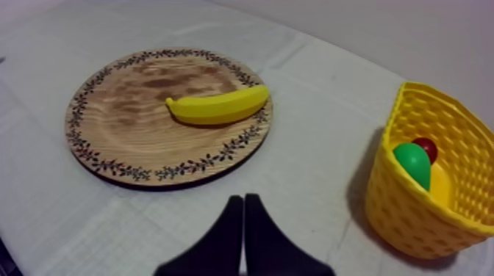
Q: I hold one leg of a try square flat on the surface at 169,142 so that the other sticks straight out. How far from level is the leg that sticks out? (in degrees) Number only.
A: 85
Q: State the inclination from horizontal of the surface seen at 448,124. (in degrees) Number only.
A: 86
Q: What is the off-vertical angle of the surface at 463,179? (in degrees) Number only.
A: 12
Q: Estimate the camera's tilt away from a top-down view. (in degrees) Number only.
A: 44
